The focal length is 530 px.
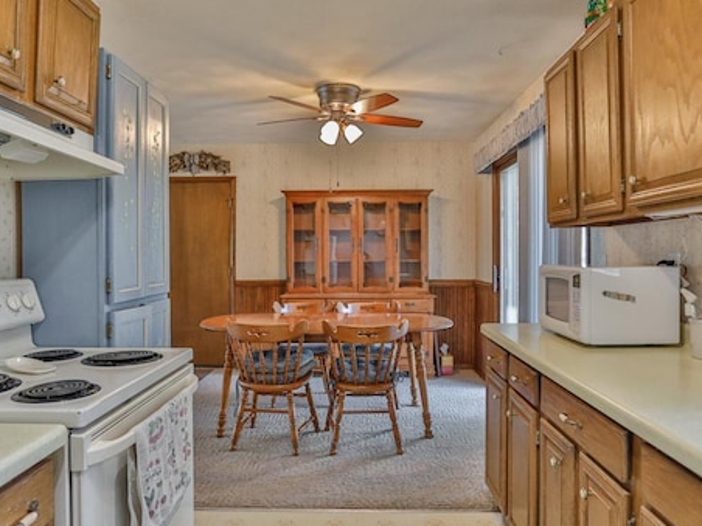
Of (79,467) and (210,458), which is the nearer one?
(79,467)

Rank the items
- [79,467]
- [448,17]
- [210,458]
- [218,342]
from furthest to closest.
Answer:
[218,342] → [210,458] → [448,17] → [79,467]

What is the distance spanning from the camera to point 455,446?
3157mm

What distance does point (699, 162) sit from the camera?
132 cm

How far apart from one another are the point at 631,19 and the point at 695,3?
31 centimetres

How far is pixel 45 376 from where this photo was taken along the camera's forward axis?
4.85 ft

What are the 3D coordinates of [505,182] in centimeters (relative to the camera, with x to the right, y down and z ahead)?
(132, -69, 448)

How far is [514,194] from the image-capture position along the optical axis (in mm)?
4329

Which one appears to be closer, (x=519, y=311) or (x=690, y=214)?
(x=690, y=214)

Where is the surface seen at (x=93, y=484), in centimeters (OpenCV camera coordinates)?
(-56, 48, 114)

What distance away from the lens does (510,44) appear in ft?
9.10

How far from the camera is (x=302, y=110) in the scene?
159 inches

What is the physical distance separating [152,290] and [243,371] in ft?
3.11

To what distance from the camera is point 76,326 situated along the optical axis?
6.36 ft

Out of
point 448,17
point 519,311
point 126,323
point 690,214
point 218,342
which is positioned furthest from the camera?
point 218,342

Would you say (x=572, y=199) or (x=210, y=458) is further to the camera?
(x=210, y=458)

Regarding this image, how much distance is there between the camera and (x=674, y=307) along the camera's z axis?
1.83 meters

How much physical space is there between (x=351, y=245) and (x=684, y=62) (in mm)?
3676

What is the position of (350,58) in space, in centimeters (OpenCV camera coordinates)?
(0, -115, 296)

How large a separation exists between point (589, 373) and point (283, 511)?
1621mm

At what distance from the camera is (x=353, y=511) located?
244cm

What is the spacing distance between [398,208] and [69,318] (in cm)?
339

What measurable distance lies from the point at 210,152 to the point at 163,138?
285 cm
